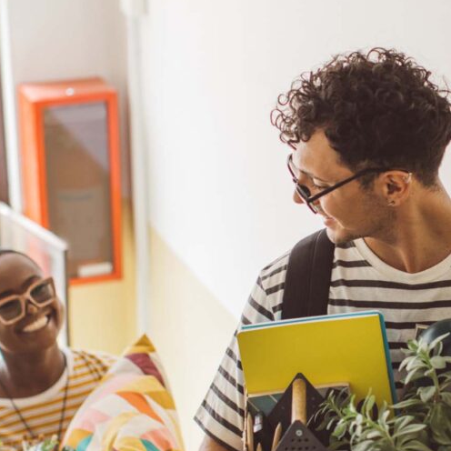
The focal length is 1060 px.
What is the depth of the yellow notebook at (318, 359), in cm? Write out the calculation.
Opposite edges: (241, 369), (389, 356)
Actual size: about 17.8 cm
Size in pixels = sqrt((389 - 241)^2 + (369 - 356)^2) = 149 px
Distance = focal length * actual size / size in pixels = 1060 * 17.8 / 149 = 126.6 cm
